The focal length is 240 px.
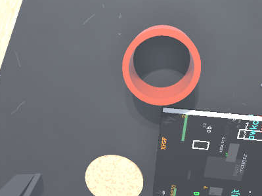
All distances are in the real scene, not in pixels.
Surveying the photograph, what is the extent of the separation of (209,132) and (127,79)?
0.457ft

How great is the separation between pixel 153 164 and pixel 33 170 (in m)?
0.210

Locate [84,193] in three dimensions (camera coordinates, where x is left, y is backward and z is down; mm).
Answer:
(83, -425, 169)

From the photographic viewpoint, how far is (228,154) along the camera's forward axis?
0.339 meters

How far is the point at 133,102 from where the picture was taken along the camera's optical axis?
352mm

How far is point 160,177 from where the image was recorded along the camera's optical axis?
0.368m

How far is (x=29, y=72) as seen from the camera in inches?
14.01

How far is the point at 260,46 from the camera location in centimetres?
30.4

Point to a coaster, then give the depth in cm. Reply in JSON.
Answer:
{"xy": [114, 179], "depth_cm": 40.1}

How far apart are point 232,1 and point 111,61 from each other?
0.168 metres

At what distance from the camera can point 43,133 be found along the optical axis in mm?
390

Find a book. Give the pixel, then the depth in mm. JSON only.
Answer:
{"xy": [226, 159], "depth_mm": 342}

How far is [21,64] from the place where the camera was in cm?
35.2

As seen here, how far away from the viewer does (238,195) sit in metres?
0.363

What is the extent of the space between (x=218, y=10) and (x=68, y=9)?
0.622 ft

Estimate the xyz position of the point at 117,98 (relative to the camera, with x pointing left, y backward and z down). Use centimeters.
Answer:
(1.9, -35.3, 0.0)
